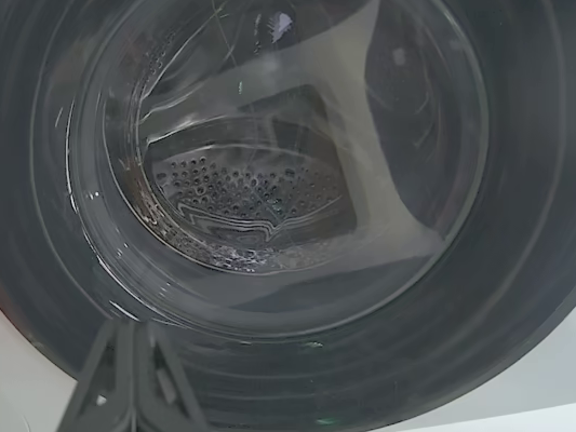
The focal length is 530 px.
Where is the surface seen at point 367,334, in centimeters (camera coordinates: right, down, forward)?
(5.8, 9.0, 42.5)

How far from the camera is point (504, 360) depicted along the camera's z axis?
399 mm

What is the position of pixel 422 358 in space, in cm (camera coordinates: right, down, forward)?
(9.4, 10.5, 41.9)

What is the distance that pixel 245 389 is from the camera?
16.63 inches

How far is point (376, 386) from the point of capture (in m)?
0.422

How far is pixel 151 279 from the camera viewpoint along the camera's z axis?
1.403 feet

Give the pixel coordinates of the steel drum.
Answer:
[249,193]

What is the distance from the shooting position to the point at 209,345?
1.411 feet

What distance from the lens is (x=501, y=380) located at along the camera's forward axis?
442 millimetres

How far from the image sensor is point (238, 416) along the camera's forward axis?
1.374ft

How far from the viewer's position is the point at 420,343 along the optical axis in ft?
1.377
